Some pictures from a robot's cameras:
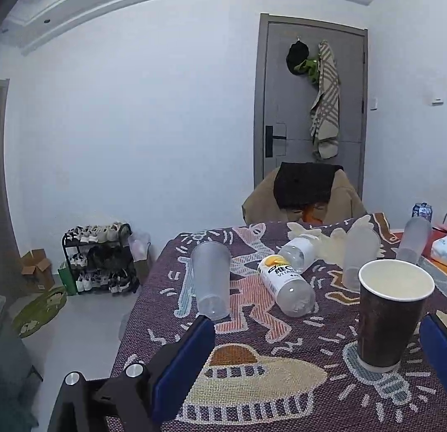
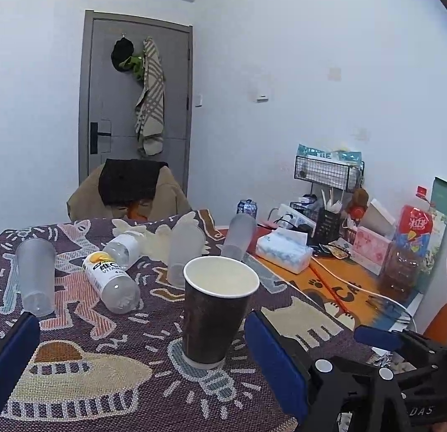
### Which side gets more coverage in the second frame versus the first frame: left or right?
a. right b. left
a

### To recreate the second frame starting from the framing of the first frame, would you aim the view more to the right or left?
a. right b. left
a

